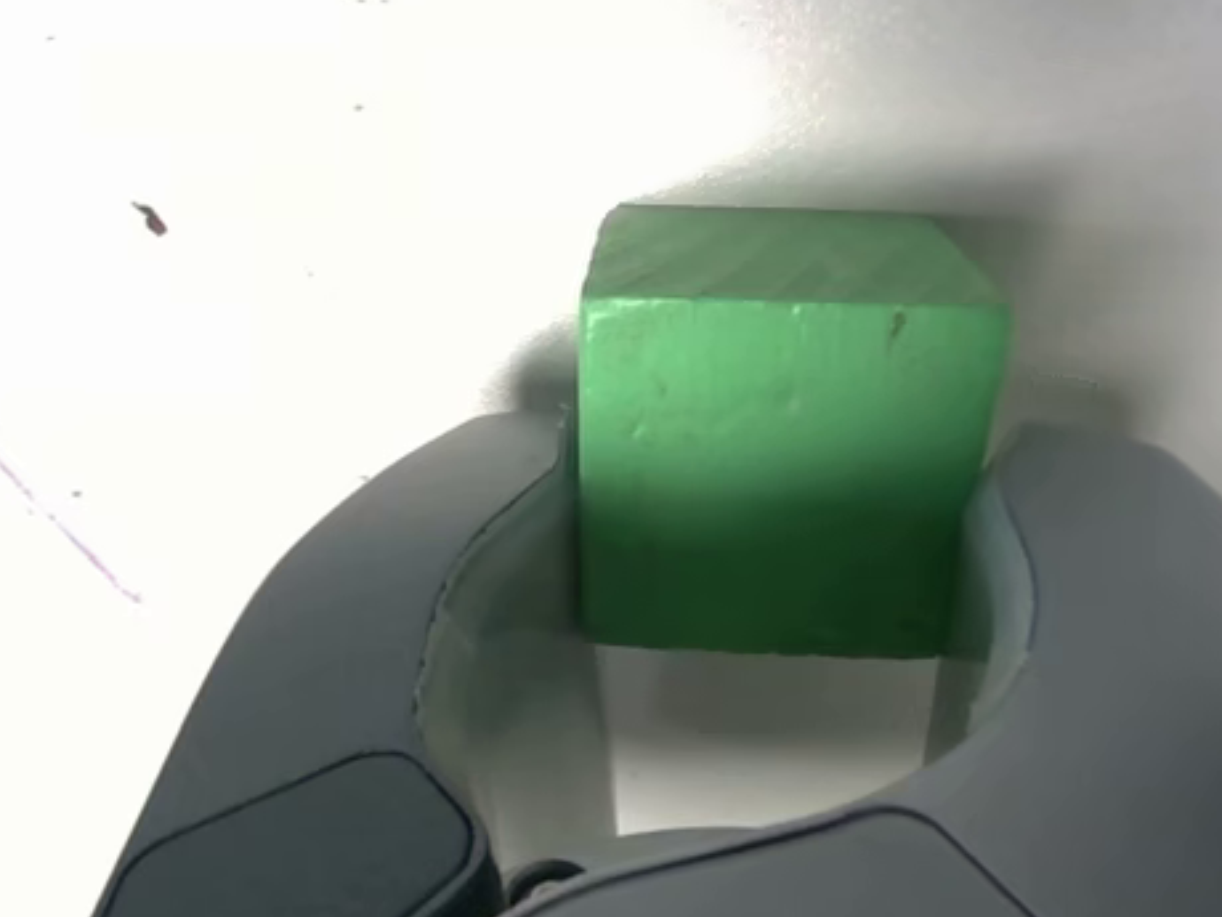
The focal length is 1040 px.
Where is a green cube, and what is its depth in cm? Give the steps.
Pixel: (792, 368)
Endpoints: (576, 424), (982, 439)
Apparent size = sqrt((982 - 576)^2 + (439 - 424)^2) = 406 px
Physical size ≈ 3.8 cm
Depth = focal length * physical size / apparent size = 1040 * 3.8 / 406 = 9.7 cm
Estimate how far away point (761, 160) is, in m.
0.125
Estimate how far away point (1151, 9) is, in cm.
11.3
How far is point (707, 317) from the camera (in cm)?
9.5
